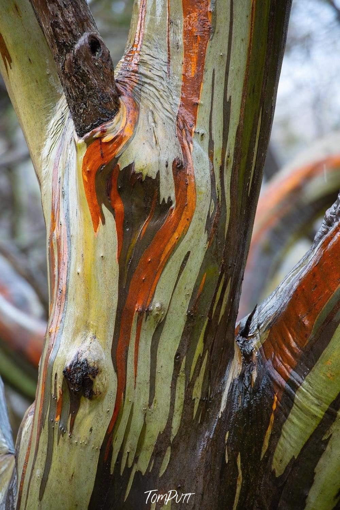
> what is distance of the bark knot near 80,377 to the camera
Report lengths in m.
1.170 meters
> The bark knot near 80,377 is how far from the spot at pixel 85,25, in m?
0.594 meters
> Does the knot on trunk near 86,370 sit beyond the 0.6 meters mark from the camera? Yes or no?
yes
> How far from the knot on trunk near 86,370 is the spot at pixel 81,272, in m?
0.174 meters
